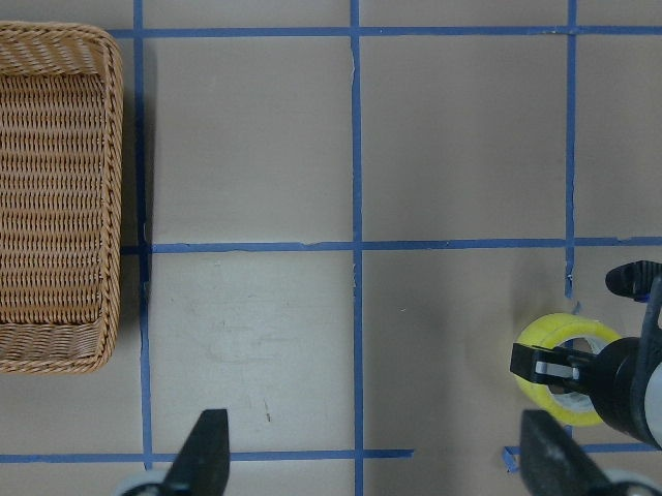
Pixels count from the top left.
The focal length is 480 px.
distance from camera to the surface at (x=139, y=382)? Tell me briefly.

From the viewpoint of this photo, the surface at (x=139, y=382) is 21 inches away.

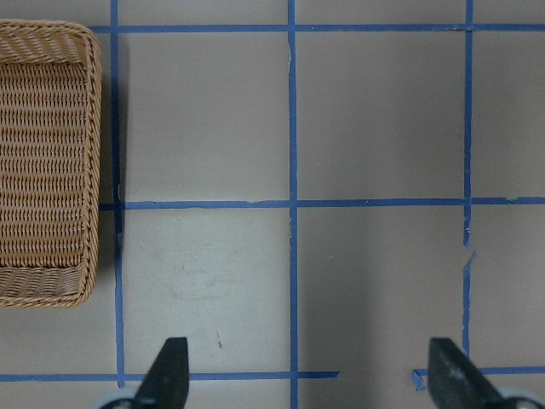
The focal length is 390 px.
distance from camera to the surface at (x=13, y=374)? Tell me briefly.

From the viewpoint of this photo, the surface at (x=13, y=374) is 21 inches away.

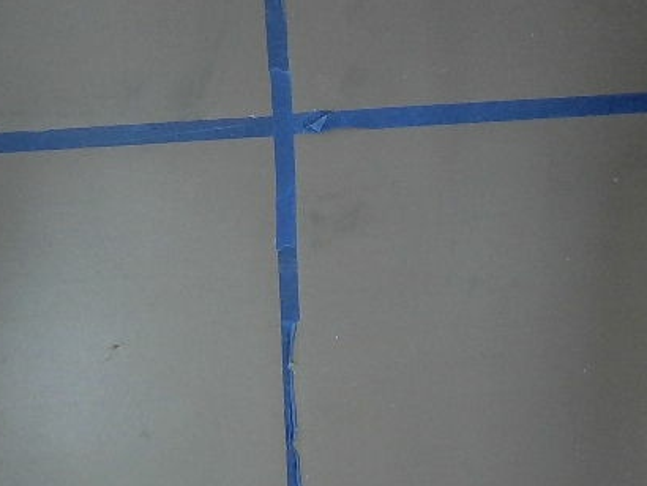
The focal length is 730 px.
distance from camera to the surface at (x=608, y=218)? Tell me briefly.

From the viewpoint of this photo, the surface at (x=608, y=218) is 15 inches away.

